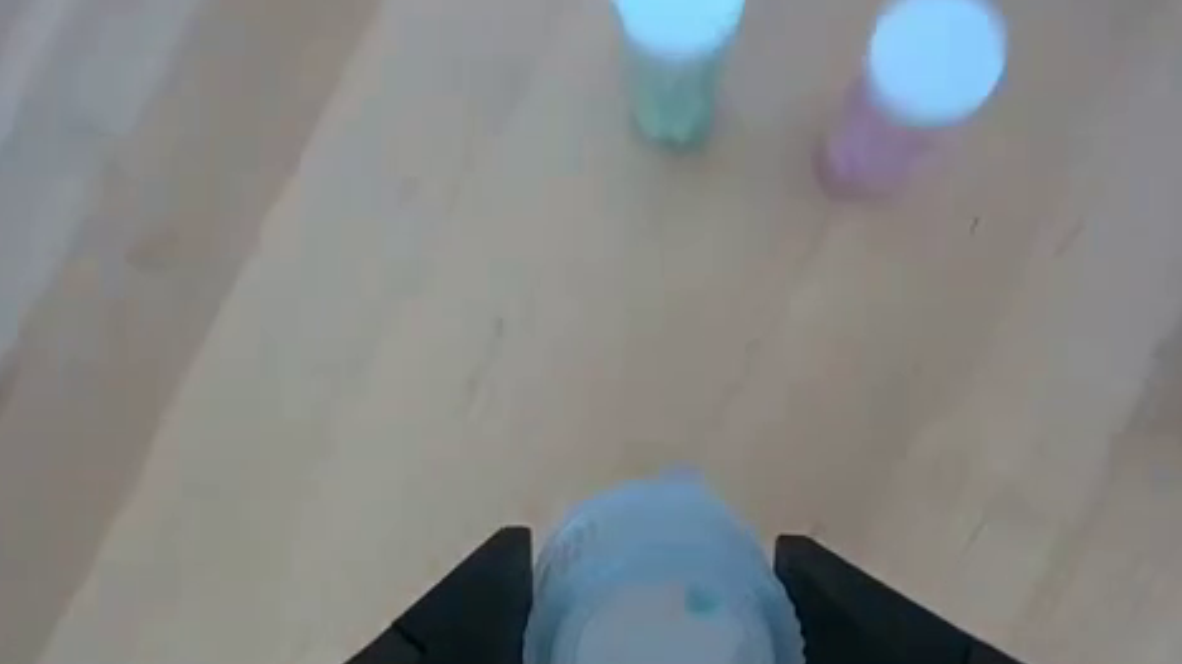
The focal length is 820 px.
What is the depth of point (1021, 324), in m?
0.218
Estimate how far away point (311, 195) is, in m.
0.231
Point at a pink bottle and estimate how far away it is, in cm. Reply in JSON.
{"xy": [933, 61], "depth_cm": 15.8}
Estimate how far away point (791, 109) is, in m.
0.222
